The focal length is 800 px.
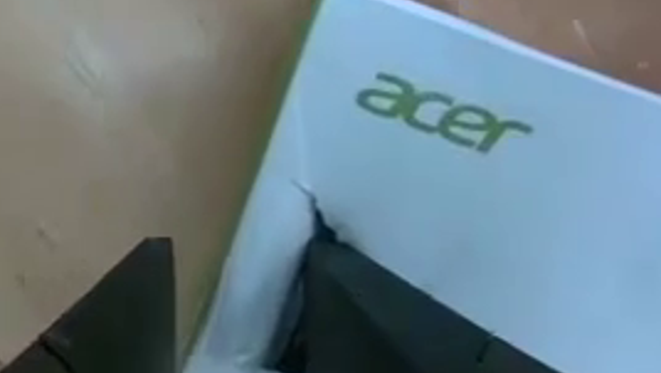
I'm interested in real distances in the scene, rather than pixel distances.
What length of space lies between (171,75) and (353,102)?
27mm

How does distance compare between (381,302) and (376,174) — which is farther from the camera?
(376,174)

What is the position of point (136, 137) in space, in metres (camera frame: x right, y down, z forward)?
(-0.028, -0.007, 0.114)

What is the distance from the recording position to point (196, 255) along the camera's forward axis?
119mm

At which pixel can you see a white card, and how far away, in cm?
(578,297), 11.5 cm

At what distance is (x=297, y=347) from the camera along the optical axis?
11.3 cm

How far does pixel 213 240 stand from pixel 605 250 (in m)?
0.053

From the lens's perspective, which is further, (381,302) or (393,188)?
(393,188)

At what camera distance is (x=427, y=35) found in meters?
0.104

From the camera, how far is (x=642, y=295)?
116 mm

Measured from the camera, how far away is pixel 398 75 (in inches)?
4.12

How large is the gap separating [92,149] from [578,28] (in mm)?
69

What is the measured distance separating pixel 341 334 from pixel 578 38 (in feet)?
0.176

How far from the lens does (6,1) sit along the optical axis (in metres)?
0.109

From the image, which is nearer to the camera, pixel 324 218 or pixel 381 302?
pixel 381 302

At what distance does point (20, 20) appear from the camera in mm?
109

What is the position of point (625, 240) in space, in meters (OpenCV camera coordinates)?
(0.037, 0.007, 0.113)

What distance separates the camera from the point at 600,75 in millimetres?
114
